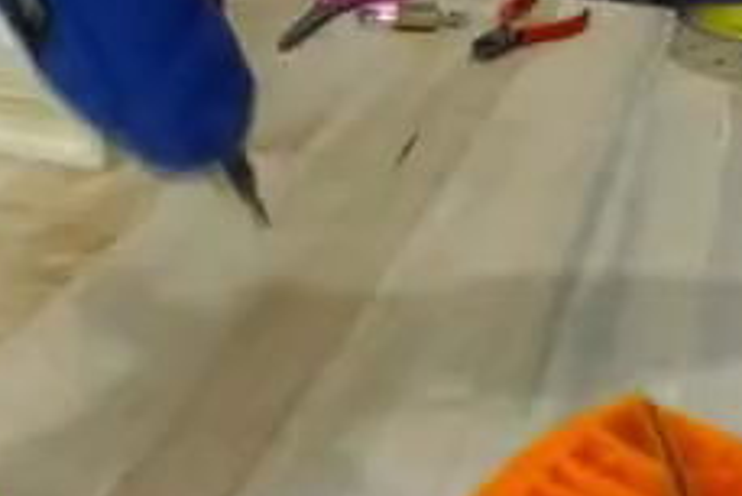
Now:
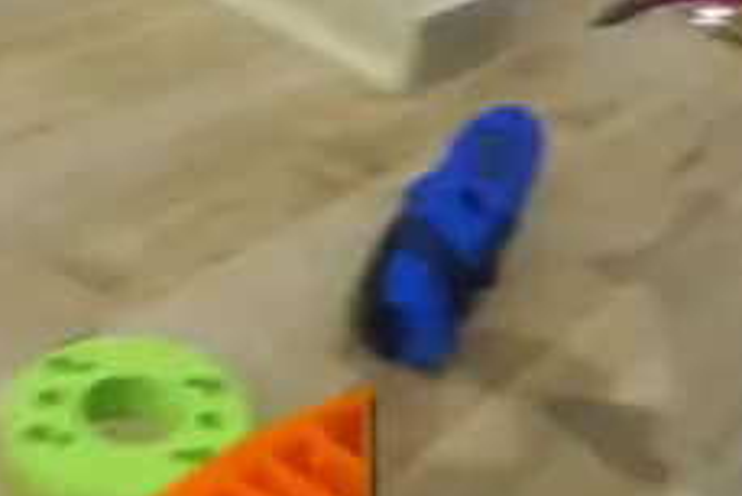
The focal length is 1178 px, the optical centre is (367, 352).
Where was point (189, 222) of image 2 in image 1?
out of view
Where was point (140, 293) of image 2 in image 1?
out of view
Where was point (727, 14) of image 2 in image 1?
[398, 9]
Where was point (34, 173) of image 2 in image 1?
out of view
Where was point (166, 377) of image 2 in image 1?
out of view
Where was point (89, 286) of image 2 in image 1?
out of view
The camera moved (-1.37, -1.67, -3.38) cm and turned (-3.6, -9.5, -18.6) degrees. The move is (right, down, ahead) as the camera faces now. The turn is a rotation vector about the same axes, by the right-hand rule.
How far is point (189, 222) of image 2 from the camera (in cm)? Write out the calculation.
Same point in image 1: out of view, so can't triangulate
Depth ≈ 56.0 cm
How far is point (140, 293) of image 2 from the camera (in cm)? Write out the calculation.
Same point in image 1: out of view, so can't triangulate
Depth ≈ 51.0 cm
